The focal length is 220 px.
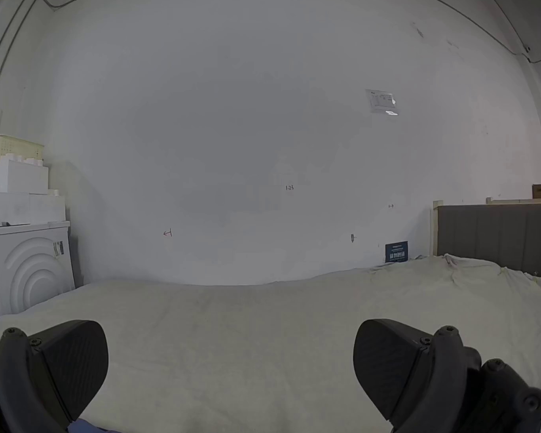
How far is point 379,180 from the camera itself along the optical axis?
3.919 ft

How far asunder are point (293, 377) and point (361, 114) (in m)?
1.299

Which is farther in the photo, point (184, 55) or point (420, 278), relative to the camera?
point (184, 55)

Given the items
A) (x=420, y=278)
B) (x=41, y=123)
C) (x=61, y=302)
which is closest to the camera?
(x=61, y=302)

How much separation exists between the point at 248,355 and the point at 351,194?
961mm

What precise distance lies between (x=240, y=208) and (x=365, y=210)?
0.678 metres

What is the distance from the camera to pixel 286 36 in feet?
3.642

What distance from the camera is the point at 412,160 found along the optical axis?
4.008ft

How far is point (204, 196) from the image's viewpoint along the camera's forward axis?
108.2 centimetres

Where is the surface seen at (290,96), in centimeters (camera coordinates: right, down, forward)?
(13.1, -65.3, 112.3)

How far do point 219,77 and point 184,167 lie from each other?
551 mm

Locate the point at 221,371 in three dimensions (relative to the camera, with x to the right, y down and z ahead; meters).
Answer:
(-0.093, 0.338, 0.407)

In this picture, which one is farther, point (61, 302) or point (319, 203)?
point (319, 203)

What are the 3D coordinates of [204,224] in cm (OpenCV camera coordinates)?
(-33.0, 4.1, 108.4)

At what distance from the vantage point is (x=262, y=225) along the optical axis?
1.117m

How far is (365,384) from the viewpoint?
0.240 ft

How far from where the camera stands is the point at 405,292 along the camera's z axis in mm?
751

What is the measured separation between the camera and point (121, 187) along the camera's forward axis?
102.7 cm

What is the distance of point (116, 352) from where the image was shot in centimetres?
39.8

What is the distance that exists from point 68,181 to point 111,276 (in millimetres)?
661

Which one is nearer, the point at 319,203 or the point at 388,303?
the point at 388,303

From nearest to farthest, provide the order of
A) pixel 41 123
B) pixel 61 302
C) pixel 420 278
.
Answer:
1. pixel 61 302
2. pixel 420 278
3. pixel 41 123

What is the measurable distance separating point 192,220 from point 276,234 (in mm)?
426
